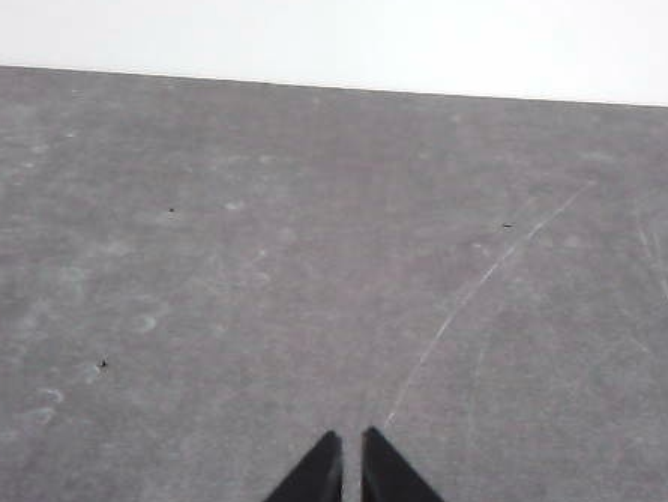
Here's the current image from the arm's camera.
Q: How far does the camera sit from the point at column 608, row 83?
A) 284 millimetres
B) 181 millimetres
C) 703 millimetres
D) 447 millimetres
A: C) 703 millimetres
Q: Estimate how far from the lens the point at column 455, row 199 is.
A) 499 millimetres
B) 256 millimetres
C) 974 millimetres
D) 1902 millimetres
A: A) 499 millimetres
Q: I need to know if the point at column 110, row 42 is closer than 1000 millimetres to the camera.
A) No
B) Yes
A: B) Yes
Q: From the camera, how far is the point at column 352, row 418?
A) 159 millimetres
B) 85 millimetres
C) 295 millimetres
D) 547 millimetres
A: C) 295 millimetres
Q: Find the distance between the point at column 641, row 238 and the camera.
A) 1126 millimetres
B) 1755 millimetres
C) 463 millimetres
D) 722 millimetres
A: C) 463 millimetres
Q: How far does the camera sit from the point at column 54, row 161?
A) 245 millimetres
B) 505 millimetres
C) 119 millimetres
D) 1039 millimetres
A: B) 505 millimetres
